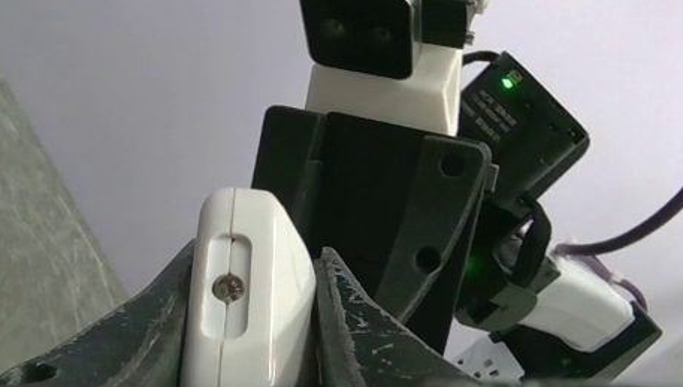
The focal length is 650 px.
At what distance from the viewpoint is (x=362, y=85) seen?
0.24 m

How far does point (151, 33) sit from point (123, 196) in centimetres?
22.0

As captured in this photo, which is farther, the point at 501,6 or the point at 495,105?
the point at 501,6

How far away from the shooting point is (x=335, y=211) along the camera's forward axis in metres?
0.24

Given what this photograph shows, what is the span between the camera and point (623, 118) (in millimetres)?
914

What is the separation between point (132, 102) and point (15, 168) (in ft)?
0.64

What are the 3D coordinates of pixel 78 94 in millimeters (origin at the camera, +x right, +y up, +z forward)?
(-352, 131, 834)

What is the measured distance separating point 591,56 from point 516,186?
681 millimetres

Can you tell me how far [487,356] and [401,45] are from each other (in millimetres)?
402

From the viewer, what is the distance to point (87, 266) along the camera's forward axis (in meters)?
0.72

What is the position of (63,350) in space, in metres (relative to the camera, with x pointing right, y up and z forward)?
(-0.037, -0.021, 0.083)

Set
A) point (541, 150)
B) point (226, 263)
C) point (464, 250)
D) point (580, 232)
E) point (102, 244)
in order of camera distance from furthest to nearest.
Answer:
point (580, 232)
point (102, 244)
point (541, 150)
point (464, 250)
point (226, 263)

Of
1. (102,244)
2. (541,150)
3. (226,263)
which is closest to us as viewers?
(226,263)

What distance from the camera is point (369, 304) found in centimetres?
11.5

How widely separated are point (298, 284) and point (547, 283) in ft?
1.05

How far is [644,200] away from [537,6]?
307mm

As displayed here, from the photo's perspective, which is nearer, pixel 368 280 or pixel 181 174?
pixel 368 280

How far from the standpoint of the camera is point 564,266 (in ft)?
1.45

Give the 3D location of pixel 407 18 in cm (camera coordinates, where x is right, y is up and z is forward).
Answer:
(2.2, 5.9, 21.8)

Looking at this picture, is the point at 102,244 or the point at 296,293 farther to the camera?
the point at 102,244

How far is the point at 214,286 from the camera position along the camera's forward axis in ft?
0.34

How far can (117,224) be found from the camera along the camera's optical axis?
0.83 meters

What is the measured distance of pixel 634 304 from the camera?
52.5 cm
